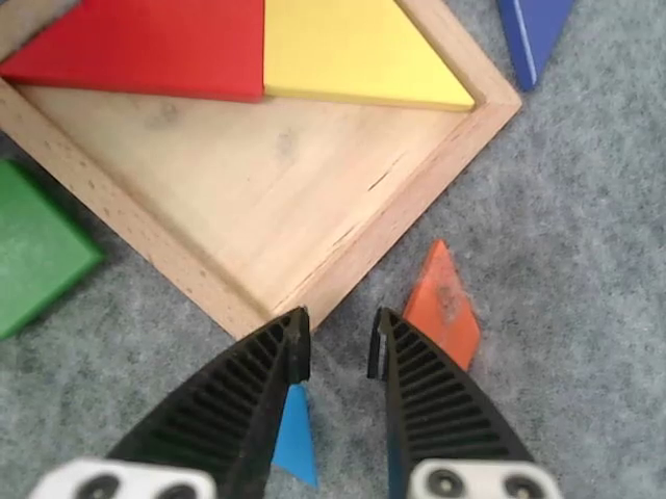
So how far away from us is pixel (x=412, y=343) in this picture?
11.8 centimetres

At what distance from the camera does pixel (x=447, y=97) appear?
15.3 centimetres

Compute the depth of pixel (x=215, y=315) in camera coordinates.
14.0 centimetres

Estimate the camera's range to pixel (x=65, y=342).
13.8 centimetres

